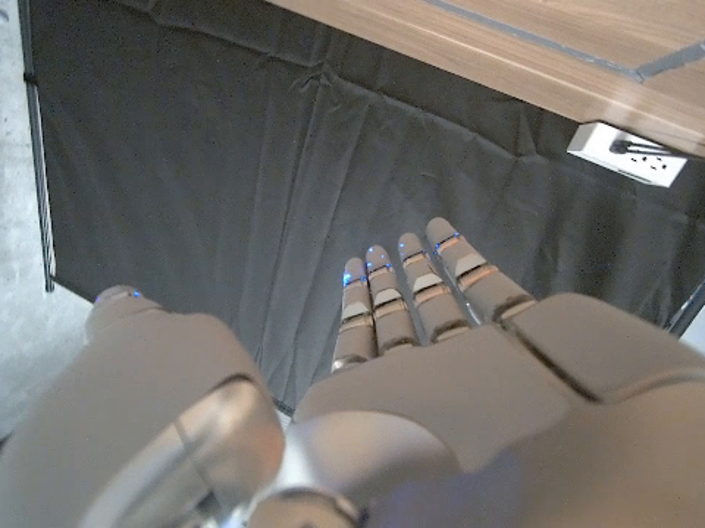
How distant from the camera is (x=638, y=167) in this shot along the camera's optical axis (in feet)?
1.656

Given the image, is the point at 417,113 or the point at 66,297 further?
the point at 66,297

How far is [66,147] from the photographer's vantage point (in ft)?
2.851

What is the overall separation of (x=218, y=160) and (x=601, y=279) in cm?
80.9

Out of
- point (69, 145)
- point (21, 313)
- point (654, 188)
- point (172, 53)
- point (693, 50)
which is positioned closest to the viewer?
point (693, 50)

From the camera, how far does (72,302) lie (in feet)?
4.008

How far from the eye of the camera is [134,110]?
776mm

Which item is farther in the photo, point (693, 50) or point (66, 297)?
point (66, 297)

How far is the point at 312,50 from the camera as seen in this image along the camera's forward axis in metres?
0.631

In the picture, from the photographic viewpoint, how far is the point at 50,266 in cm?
101.3

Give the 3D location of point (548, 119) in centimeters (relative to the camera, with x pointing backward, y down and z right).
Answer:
(-55.9, -22.3, 33.0)

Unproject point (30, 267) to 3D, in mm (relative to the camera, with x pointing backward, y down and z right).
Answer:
(-1039, 12, -1034)

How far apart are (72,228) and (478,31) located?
3.664ft

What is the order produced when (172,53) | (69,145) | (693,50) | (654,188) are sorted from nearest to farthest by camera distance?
(693,50) < (654,188) < (172,53) < (69,145)

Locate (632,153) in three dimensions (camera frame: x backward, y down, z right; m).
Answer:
(-0.469, -0.143, 0.395)

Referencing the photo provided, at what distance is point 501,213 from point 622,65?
0.309 metres

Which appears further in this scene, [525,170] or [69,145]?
[69,145]

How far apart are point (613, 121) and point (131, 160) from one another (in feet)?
3.237

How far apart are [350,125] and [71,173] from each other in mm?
797

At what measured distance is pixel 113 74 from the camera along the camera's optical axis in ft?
2.521

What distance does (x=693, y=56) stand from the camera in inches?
10.18

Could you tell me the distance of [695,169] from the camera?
0.522 meters

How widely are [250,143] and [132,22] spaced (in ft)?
1.160
